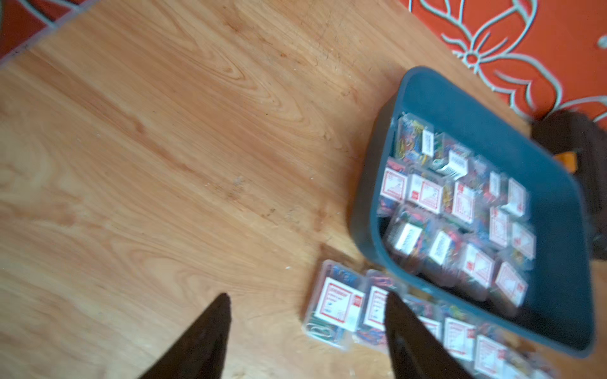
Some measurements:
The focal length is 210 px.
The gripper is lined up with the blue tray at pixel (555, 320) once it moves 35.9 cm right and 21.6 cm down.
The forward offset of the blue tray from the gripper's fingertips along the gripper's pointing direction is 12.7 cm.
